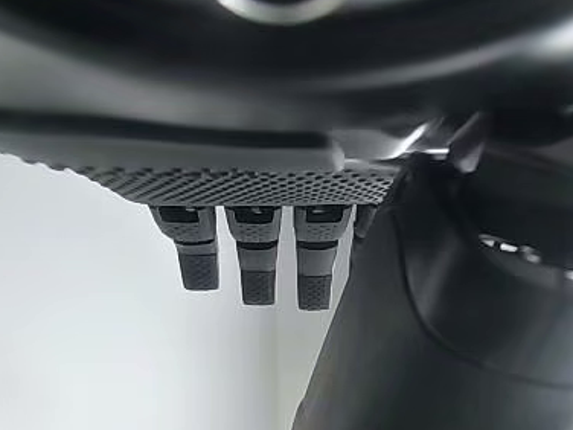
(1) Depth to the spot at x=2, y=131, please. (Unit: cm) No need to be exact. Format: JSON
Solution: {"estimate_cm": 7}
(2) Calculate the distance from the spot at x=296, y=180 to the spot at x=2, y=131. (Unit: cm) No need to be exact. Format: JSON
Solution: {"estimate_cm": 5}
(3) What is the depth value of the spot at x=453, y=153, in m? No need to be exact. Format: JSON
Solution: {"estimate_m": 0.06}
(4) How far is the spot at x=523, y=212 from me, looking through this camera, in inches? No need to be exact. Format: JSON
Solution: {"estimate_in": 2}
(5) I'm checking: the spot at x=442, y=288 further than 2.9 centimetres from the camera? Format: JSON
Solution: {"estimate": true}
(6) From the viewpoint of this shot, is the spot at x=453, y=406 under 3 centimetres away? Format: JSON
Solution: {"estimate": false}
